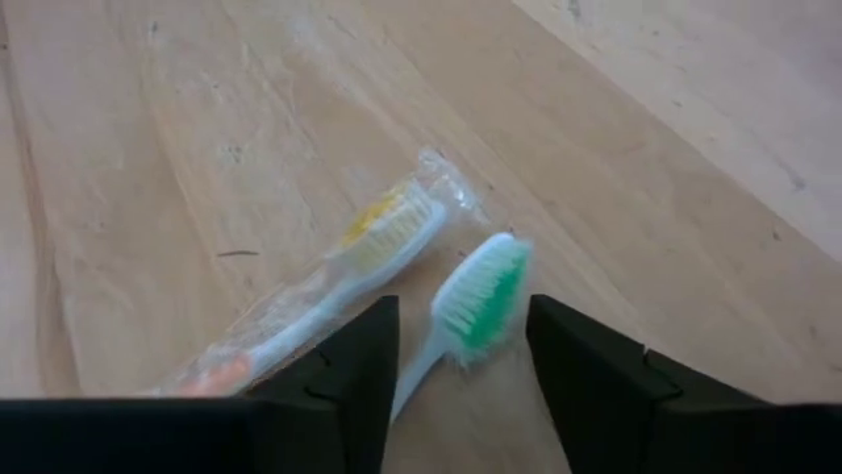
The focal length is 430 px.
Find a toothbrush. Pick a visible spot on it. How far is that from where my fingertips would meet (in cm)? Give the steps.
Where the fingertips would meet: pixel (463, 311), depth ≈ 10.9 cm
Toothbrush: pixel (463, 315), depth ≈ 9.4 cm
Forward = object depth - fingertip depth = 9.4 - 10.9 = -1.5 cm
Right of the fingertips ≈ -0.1 cm
Down from the fingertips ≈ -0.2 cm
Straight-line distance = √(forward² + right² + down²) = √((-1.5)² + (-0.1)² + (-0.2)²) = 1.5 cm
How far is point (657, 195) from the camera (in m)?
0.105
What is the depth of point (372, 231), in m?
0.103
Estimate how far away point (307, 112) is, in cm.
13.0
